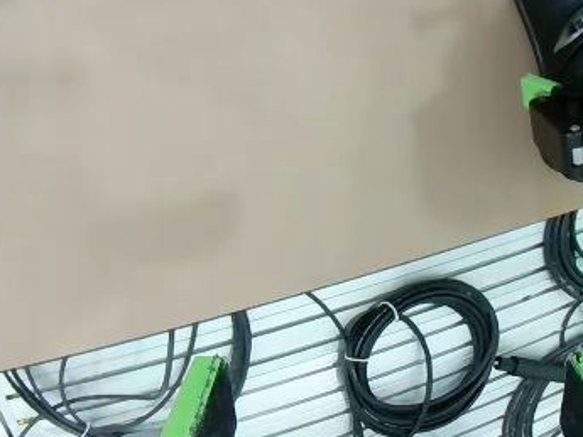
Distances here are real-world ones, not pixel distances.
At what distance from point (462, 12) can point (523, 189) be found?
14.7 cm

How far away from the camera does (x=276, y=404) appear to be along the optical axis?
61.0 cm

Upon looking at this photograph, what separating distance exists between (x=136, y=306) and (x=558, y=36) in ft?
1.117

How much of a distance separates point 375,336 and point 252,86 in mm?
307

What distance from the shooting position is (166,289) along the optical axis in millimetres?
409

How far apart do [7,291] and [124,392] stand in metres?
0.209

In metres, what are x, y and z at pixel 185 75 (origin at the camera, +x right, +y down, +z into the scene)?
(-0.069, -0.090, 0.377)

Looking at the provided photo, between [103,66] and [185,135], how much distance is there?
69mm

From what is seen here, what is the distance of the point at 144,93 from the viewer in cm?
37.5

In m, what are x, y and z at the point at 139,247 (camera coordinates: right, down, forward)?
(-0.101, 0.019, 0.398)

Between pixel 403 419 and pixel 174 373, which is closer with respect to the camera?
pixel 174 373

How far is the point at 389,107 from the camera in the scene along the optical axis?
411mm

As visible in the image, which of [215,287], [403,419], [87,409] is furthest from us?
[403,419]

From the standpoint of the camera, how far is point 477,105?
425 millimetres

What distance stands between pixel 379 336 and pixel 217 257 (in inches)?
10.45

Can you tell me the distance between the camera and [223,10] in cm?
37.2

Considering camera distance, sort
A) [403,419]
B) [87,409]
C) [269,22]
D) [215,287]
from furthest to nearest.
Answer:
[403,419]
[87,409]
[215,287]
[269,22]

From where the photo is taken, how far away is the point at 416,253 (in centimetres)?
44.4

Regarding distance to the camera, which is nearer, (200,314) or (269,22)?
(269,22)

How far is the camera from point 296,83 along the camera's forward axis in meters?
0.394

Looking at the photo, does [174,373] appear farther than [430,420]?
No

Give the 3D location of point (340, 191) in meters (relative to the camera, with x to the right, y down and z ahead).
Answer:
(0.033, -0.019, 0.419)

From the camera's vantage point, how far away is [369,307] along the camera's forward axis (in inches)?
23.71
